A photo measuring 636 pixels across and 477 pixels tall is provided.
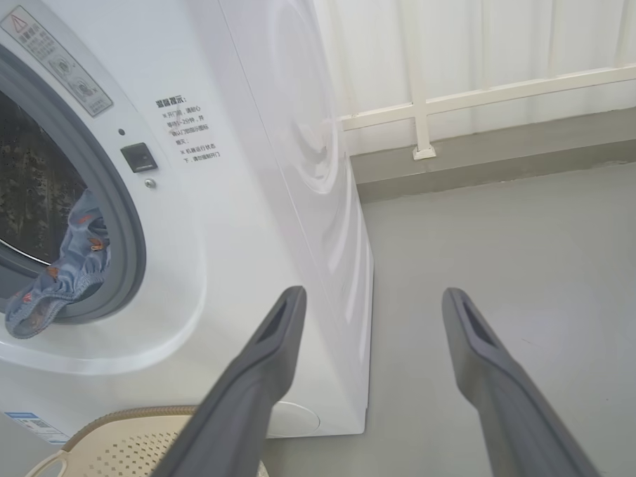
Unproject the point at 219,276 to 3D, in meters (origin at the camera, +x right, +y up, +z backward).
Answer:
(-0.086, -0.034, -0.320)

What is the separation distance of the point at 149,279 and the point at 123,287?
3.2 cm

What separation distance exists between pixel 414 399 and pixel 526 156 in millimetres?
674

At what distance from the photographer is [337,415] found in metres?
0.429

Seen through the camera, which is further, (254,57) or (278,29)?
(278,29)

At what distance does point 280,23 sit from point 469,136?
80.2cm

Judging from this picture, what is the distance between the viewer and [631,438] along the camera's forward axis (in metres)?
0.351

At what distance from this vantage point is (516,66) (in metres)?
0.802

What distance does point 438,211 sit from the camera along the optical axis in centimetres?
84.2

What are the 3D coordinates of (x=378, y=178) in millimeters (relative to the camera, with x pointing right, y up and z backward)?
(167, 162, -926)

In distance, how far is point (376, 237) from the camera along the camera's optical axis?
0.836m

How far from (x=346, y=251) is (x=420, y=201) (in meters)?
0.480

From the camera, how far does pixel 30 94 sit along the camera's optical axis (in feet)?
0.875

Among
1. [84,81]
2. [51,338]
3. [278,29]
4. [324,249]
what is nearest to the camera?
[84,81]

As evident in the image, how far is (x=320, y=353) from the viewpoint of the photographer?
0.360m

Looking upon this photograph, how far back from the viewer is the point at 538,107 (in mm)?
887

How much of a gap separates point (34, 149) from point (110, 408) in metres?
0.398

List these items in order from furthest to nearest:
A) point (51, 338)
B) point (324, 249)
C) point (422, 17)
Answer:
point (422, 17)
point (51, 338)
point (324, 249)

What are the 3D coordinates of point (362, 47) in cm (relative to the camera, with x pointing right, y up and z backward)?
(10.9, 46.8, -82.9)

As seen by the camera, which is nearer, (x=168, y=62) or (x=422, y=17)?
(x=168, y=62)

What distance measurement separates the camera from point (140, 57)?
0.222m

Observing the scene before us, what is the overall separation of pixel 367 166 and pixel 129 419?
791 millimetres
